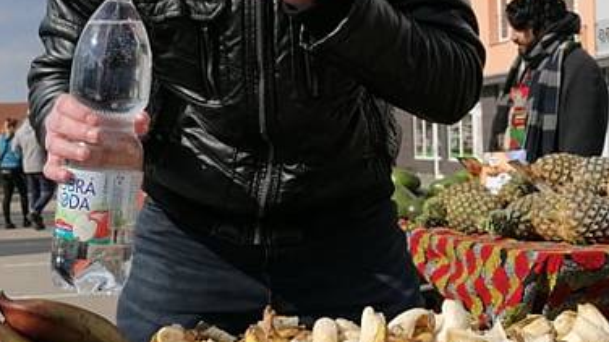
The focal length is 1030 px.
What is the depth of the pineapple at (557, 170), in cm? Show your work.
Edges: (528, 166), (580, 166)
True size: about 23.5 cm
Apparent size = 580 - 528 = 52 px
Depth = focal length * true size / apparent size = 1030 * 23.5 / 52 = 465.5 cm
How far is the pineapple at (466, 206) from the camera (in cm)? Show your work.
Edges: (443, 206), (499, 206)
True size: about 25.1 cm
Apparent size = 499 - 443 = 56 px
Depth = focal length * true size / apparent size = 1030 * 25.1 / 56 = 461.7 cm
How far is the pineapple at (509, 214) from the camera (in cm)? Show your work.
Edges: (488, 222), (532, 222)
True size: about 17.5 cm
Apparent size = 532 - 488 = 44 px
Depth = focal length * true size / apparent size = 1030 * 17.5 / 44 = 409.7 cm
